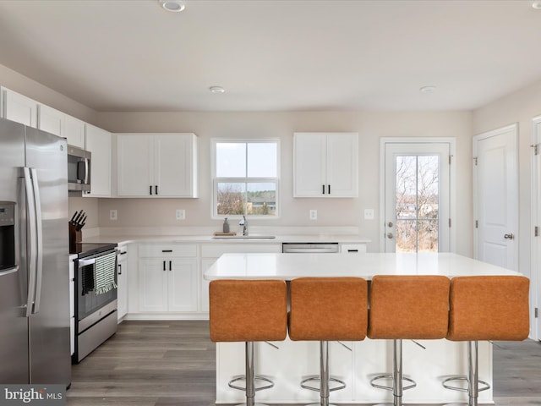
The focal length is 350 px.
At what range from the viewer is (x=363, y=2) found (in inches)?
79.8

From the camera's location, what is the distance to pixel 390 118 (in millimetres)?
4594

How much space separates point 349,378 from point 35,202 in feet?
7.48

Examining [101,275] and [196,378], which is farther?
[101,275]

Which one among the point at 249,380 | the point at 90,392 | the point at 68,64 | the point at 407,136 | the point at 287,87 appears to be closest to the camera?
the point at 249,380

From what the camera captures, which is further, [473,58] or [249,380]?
[473,58]

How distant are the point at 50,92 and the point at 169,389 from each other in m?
3.15

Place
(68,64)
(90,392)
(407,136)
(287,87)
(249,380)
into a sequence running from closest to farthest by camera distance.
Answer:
(249,380) < (90,392) < (68,64) < (287,87) < (407,136)

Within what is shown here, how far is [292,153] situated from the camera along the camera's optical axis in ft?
15.0

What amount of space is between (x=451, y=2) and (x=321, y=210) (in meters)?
2.89

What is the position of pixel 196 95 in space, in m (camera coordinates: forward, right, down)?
(3.84, -0.81, -1.18)

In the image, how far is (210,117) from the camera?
15.1 ft

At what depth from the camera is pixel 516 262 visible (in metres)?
3.68

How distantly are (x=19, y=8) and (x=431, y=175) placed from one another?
446 cm

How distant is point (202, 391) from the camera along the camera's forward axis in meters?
2.51

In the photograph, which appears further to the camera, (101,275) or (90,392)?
(101,275)

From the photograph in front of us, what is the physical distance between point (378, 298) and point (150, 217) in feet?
11.4

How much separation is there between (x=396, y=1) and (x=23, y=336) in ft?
9.58

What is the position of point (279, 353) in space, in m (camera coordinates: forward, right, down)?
(2.32, 0.06, 1.00)

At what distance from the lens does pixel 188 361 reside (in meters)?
2.98

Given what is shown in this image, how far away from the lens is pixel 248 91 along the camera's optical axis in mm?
3723

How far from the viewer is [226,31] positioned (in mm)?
2398

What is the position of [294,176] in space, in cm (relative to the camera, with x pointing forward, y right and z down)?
(437, 30, -33)
